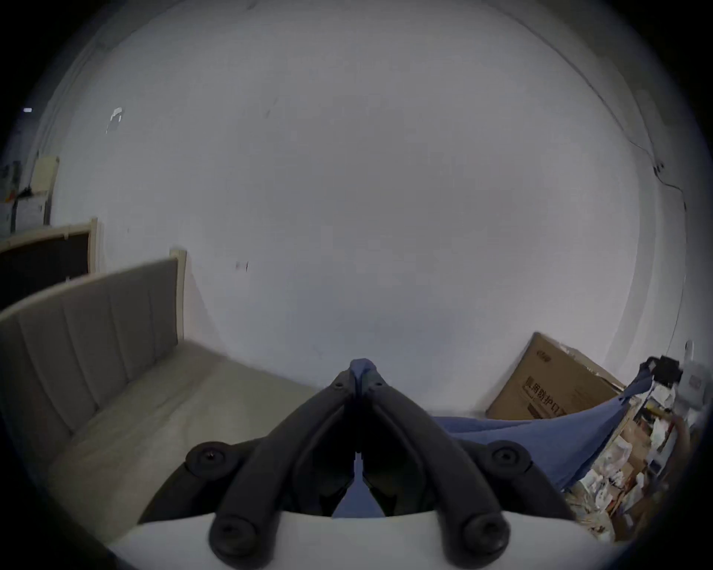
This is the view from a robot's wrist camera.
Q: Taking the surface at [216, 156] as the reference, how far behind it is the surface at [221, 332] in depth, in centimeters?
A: ~15.4cm.
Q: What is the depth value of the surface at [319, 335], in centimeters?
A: ~71.4cm.
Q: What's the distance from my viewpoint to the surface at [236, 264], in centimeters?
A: ~65.5cm.
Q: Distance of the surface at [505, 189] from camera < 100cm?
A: Yes.
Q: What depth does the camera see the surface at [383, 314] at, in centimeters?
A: ~69.5cm.
